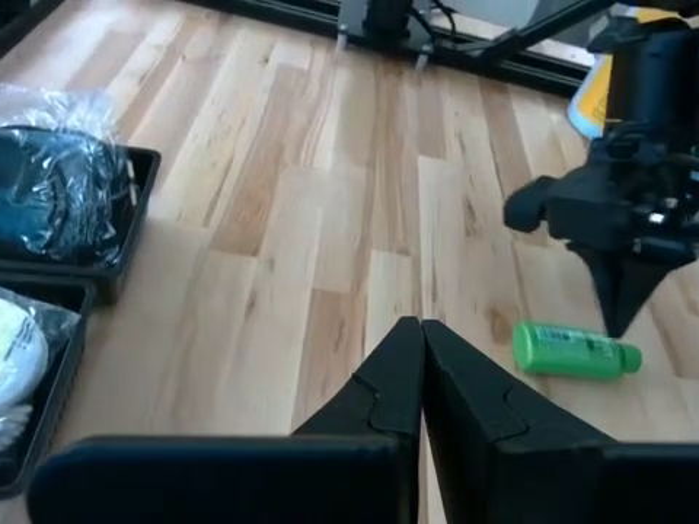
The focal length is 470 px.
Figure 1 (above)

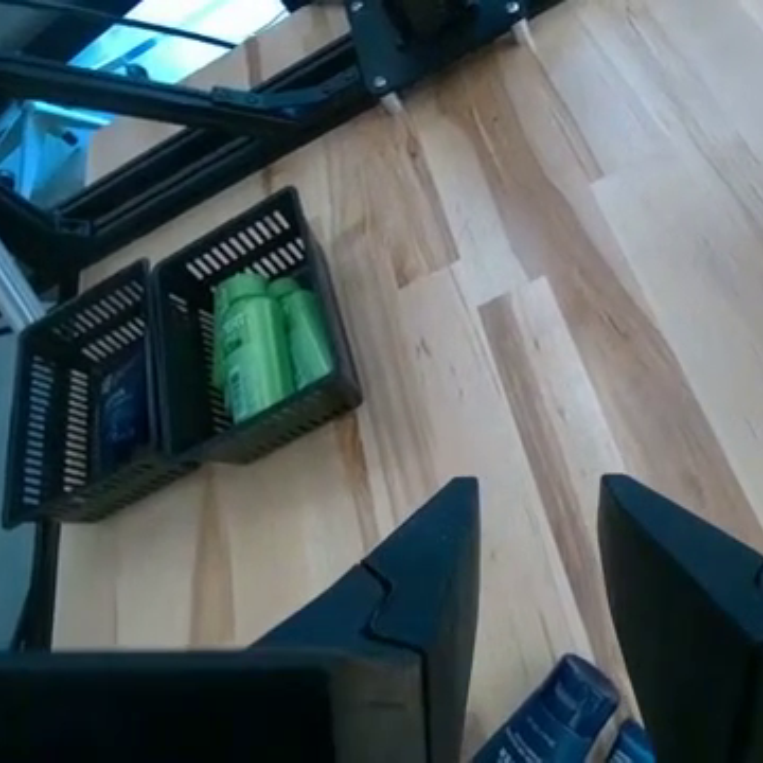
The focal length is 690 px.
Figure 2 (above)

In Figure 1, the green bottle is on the right.
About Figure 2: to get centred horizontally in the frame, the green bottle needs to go right.
